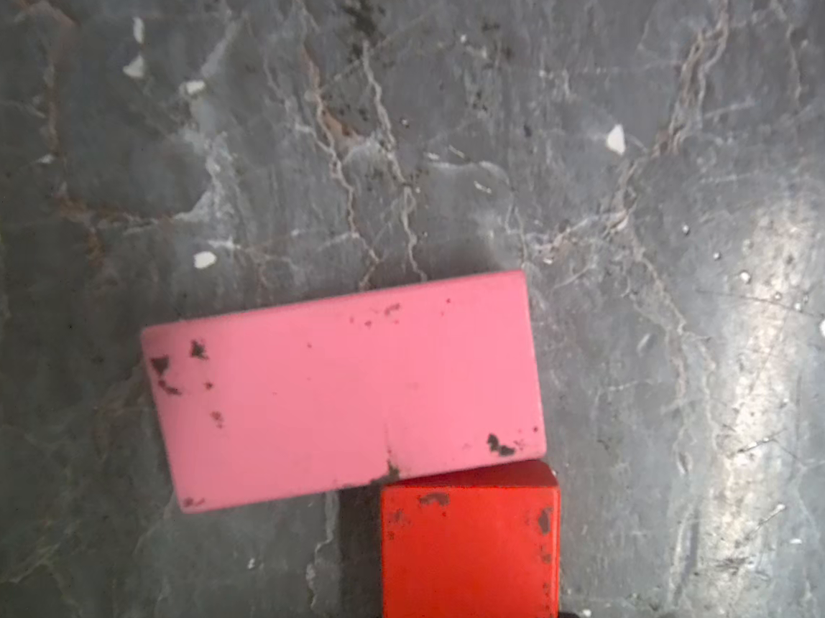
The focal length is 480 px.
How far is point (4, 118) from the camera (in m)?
0.079
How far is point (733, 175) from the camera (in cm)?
8.1
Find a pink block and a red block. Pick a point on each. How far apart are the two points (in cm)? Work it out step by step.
Pink block: pixel (343, 390), depth: about 7.2 cm
Red block: pixel (467, 565), depth: about 7.3 cm
Difference in the image plane: about 3.1 cm
Depth difference = 7.3 - 7.2 = 0.1 cm
Total distance = sqrt(difference in the image plane^2 + depth difference^2) = sqrt(3.1^2 + 0.1^2) = 3.1 cm
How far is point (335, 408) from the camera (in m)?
0.073
